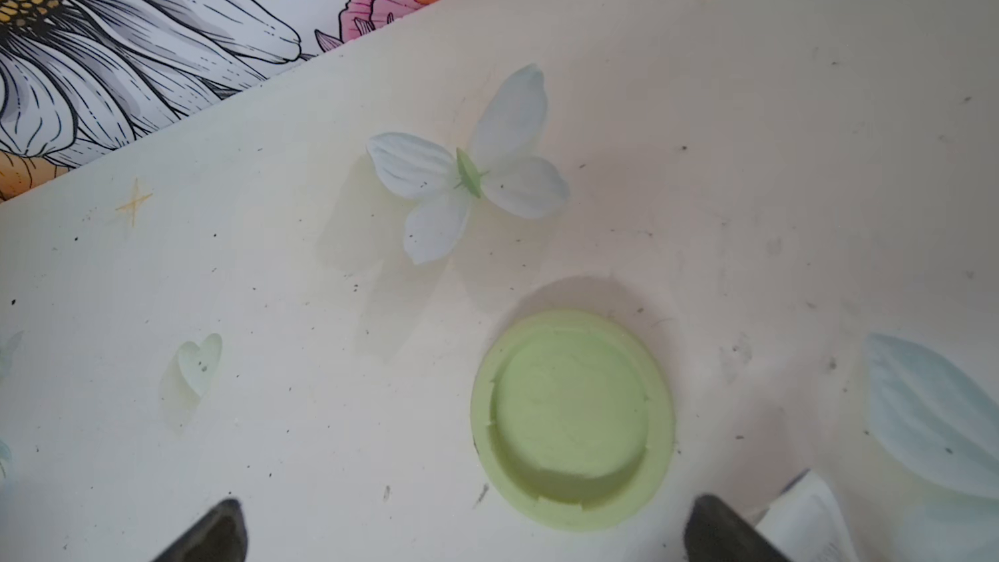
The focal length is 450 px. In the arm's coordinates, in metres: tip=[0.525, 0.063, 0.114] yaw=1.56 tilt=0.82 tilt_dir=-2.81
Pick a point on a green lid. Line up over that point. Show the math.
Green lid: at (572, 405)
Going straight down, the gripper lands at: (549, 464)
Offset right in the image ≈ 0.011 m
Offset up in the image ≈ 0.022 m
Image right, in the arm's axes = (cos(yaw), sin(yaw)) = (cos(1.56), sin(1.56)) = (0.011, 1.000)
Image up, in the arm's axes = (-sin(yaw), cos(yaw)) = (-1.000, 0.011)
Move = offset right * image right + offset up * image up = 0.011 * (0.011, 1.000) + 0.022 * (-1.000, 0.011) = (-0.022, 0.011) m
Target = tip + move = (0.525, 0.063) + (-0.022, 0.011) = (0.503, 0.074) m
Distance to move = sqrt((-0.022)^2 + 0.011^2) = 0.025 m
Lined up to begin with (within 0.02 m)? 0.025 >= 0.02, so no
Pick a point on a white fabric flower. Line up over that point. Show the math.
White fabric flower: at (492, 170)
Going straight down, the gripper lands at: (549, 464)
Offset right in the image ≈ -0.022 m
Offset up in the image ≈ 0.130 m
Image right, in the arm's axes = (cos(yaw), sin(yaw)) = (cos(1.56), sin(1.56)) = (0.011, 1.000)
Image up, in the arm's axes = (-sin(yaw), cos(yaw)) = (-1.000, 0.011)
Move = offset right * image right + offset up * image up = -0.022 * (0.011, 1.000) + 0.130 * (-1.000, 0.011) = (-0.130, -0.021) m
Target = tip + move = (0.525, 0.063) + (-0.130, -0.021) = (0.395, 0.042) m
Distance to move = sqrt((-0.130)^2 + (-0.021)^2) = 0.132 m
Lined up to begin with (within 0.02 m)? 0.132 >= 0.02, so no
